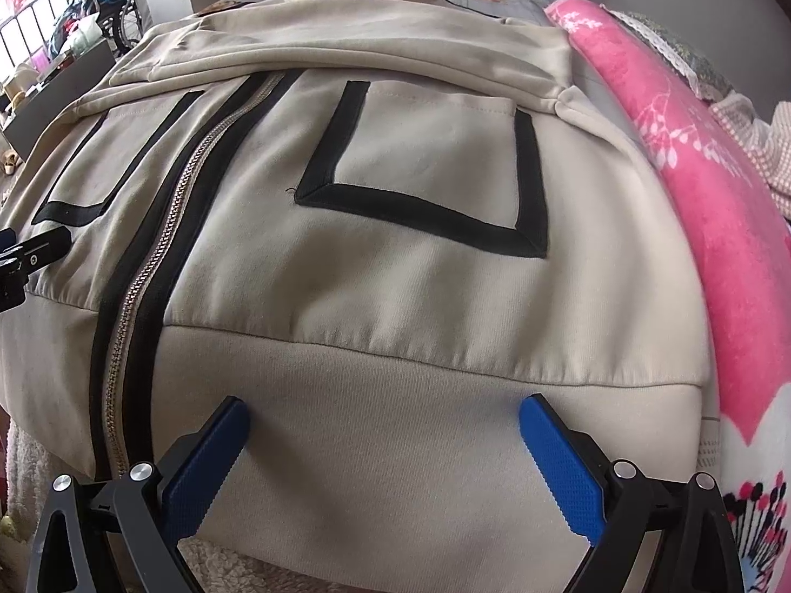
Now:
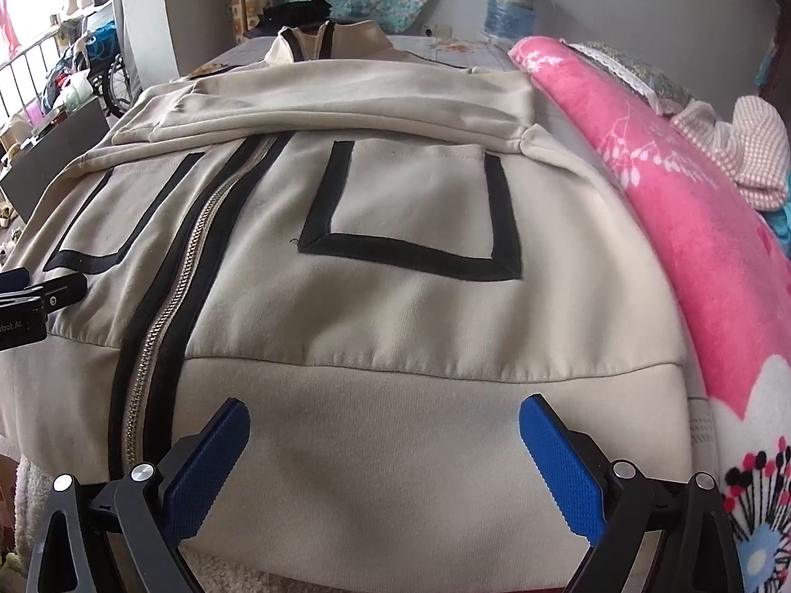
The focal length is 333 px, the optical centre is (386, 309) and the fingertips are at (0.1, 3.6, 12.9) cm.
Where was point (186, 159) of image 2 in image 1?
[183, 99]
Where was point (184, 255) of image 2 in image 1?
[169, 205]
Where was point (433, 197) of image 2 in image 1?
[454, 151]
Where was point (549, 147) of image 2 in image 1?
[585, 112]
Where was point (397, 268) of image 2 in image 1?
[407, 230]
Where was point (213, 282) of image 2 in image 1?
[197, 238]
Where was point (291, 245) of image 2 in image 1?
[287, 195]
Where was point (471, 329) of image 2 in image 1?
[485, 311]
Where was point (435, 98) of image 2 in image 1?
[463, 44]
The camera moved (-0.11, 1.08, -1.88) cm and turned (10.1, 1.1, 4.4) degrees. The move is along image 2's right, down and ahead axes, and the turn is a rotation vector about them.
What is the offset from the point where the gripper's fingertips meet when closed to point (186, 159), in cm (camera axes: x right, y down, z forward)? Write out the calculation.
Match in image 1: (183, 99)
Lens distortion: too large to triangulate
Estimated depth ≈ 21.4 cm
Right of the camera ≈ -16.3 cm
Down from the camera ≈ -12.2 cm
Offset = (right, down, depth) - fingertips = (-16.3, -12.2, 21.4) - (0.1, 3.6, 12.9) = (-16.4, -15.8, 8.5) cm
Is that point where the fingertips would close? no
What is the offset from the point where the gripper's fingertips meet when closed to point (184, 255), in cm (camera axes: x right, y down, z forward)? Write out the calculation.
Match in image 1: (169, 205)
Lens distortion: too large to triangulate
Estimated depth ≈ 15.6 cm
Right of the camera ≈ -11.1 cm
Down from the camera ≈ -2.9 cm
Offset = (right, down, depth) - fingertips = (-11.1, -2.9, 15.6) - (0.1, 3.6, 12.9) = (-11.2, -6.5, 2.7) cm
Is that point where the fingertips would close? no
